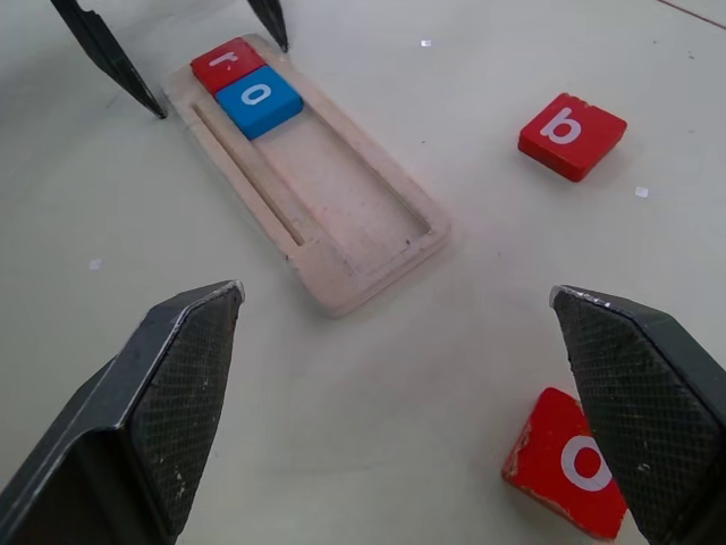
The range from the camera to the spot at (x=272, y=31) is 9.5 inches.
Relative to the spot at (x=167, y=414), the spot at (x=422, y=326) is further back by 3.4 inches.
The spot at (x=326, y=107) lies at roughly 8.3 inches from the camera.
